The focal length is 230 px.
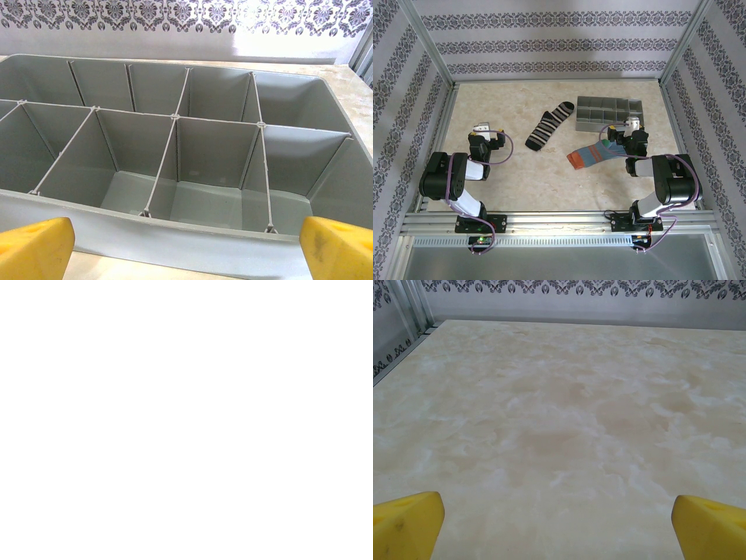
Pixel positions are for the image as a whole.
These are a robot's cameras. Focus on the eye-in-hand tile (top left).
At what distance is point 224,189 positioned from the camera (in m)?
0.209

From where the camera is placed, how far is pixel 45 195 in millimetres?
128

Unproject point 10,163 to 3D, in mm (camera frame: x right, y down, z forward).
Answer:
(-134, 16, 172)

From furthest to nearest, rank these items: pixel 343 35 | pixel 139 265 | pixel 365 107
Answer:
pixel 343 35 → pixel 365 107 → pixel 139 265

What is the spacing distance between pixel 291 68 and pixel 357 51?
14.1 cm

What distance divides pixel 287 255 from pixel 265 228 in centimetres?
1.7

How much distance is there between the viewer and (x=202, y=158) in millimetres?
189

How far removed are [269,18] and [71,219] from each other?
1.402ft

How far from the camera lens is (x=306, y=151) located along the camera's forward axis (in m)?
0.169

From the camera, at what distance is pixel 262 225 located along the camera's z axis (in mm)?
124

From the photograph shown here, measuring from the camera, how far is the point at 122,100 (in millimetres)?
246

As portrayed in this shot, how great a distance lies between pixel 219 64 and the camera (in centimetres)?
40.8

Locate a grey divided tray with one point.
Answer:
(174, 239)

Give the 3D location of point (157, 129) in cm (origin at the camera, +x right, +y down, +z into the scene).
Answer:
(-2.1, -1.0, 17.3)

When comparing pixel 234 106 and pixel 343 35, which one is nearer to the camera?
pixel 234 106

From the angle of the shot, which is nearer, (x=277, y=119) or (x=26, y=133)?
(x=26, y=133)

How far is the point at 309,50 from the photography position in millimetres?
426

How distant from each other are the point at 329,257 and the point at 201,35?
1.360 ft
